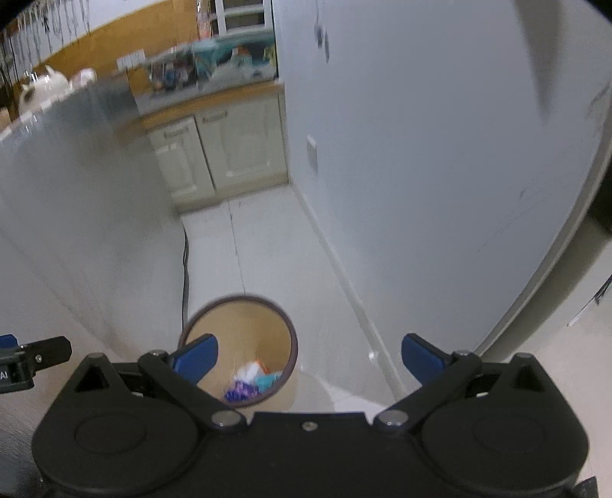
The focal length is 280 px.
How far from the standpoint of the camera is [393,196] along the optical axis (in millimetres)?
463

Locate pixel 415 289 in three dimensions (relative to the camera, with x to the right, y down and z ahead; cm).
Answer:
(17.9, 4.1, 47.4)

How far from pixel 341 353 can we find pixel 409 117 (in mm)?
625

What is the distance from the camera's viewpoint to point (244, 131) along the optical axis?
3.489ft

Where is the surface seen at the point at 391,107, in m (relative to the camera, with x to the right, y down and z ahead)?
(0.118, -0.240, 0.372)

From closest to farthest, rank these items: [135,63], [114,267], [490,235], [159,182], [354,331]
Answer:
[490,235] < [114,267] < [354,331] < [159,182] < [135,63]

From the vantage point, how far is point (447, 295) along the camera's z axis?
38.0cm

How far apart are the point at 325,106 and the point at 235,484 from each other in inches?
28.92

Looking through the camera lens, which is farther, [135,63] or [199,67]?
[135,63]

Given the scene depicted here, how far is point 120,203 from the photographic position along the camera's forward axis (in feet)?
1.942

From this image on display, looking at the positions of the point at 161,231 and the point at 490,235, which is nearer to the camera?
the point at 490,235

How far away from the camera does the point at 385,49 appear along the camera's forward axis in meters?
0.318

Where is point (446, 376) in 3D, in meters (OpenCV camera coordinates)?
(0.039, 0.032, 0.072)

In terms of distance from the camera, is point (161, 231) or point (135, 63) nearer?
point (161, 231)

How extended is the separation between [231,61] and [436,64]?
0.944 metres

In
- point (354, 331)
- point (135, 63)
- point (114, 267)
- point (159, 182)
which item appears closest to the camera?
point (114, 267)

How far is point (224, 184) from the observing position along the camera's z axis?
120.8cm

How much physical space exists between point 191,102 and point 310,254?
0.750 metres

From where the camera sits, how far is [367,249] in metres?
0.652

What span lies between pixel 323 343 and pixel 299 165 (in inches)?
26.55

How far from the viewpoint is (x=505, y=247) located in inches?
9.67

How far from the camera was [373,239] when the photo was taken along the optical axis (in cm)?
60.2

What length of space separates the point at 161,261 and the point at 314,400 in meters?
0.609
